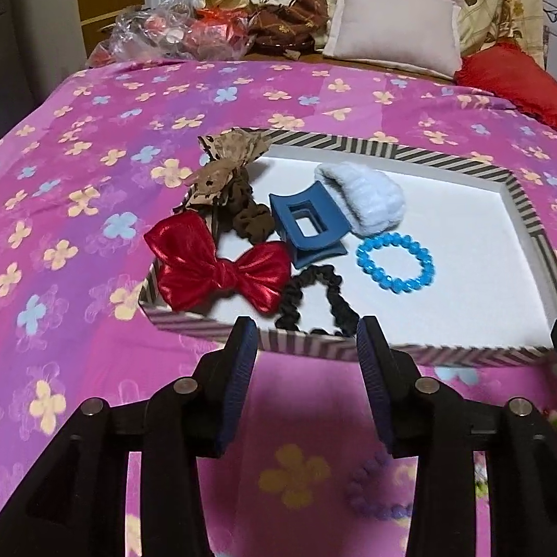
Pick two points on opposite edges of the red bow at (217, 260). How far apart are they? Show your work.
Real size ≈ 9.4 cm
Edge pixels: (158, 259), (289, 263)
Size in the image = √((289 − 158)² + (263 − 259)²) = 131 px
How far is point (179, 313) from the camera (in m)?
0.179
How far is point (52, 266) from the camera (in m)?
0.235
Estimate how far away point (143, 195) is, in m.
0.304
